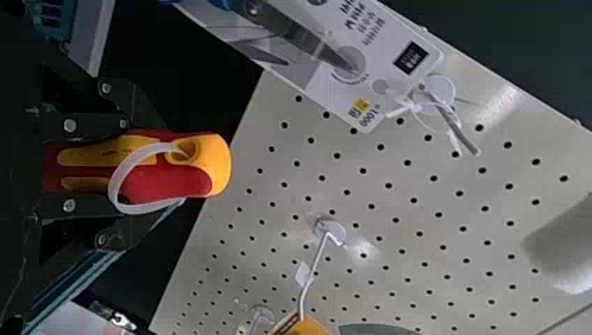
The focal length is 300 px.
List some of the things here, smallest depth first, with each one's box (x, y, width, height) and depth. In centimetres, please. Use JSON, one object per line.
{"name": "white cable tie", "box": [311, 29, 20, 31], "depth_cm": 17.5}
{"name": "white perforated pegboard", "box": [151, 42, 441, 293], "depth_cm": 30.7}
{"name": "white pegboard hook", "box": [297, 218, 49, 103], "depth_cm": 32.3}
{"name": "white pegboard hook", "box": [236, 304, 39, 31], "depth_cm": 41.1}

